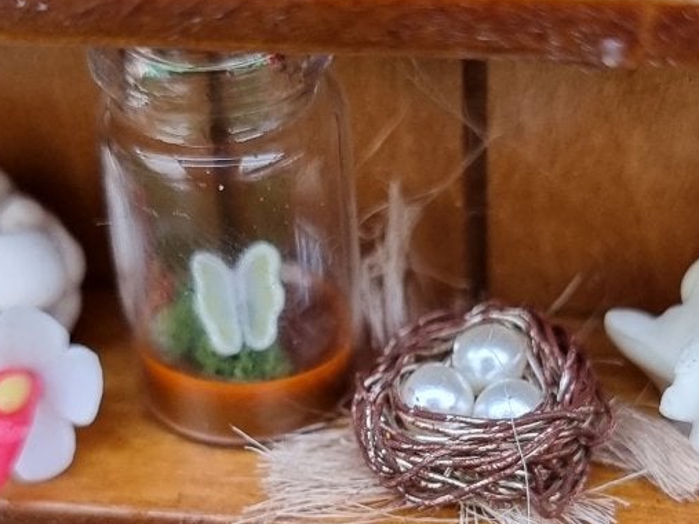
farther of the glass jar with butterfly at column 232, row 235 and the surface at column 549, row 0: glass jar with butterfly at column 232, row 235
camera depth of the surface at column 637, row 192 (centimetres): 13.3
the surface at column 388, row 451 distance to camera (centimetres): 12.4
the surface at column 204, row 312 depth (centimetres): 12.9
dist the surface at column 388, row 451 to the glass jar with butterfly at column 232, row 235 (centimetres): 1.5
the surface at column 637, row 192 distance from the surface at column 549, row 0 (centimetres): 3.3
